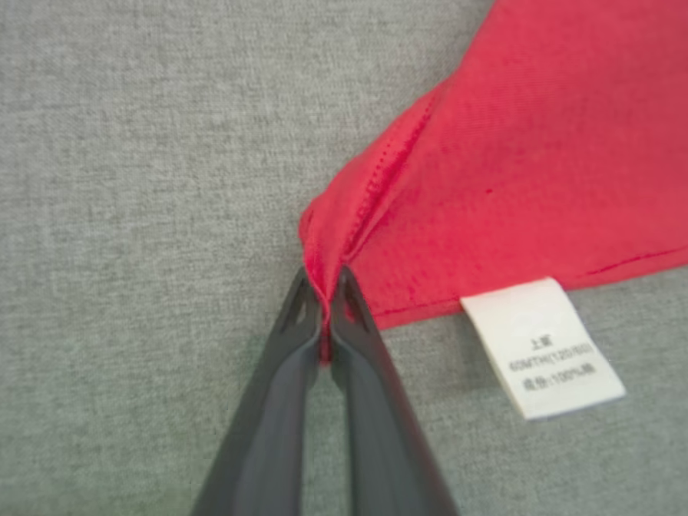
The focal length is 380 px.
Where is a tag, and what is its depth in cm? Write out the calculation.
Pixel: (544, 348)
Edge pixels: (504, 289), (578, 409)
Size in the image = √((578 − 504)² + (409 − 289)²) = 141 px
Physical size ≈ 3.5 cm
Distance from the camera = focal length × physical size ÷ size in the image = 380 × 3.5 ÷ 141 = 9.4 cm
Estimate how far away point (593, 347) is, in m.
0.09
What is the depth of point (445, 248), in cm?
10.6
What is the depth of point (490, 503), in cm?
10.1
